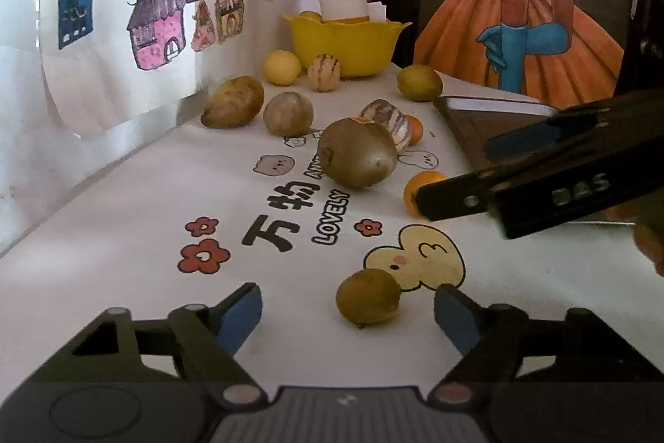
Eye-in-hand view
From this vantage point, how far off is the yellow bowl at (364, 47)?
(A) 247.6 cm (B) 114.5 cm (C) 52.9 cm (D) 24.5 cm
(C)
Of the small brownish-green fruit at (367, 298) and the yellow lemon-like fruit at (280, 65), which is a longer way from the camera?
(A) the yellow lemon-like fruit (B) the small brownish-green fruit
(A)
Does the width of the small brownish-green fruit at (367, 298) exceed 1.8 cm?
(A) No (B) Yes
(B)
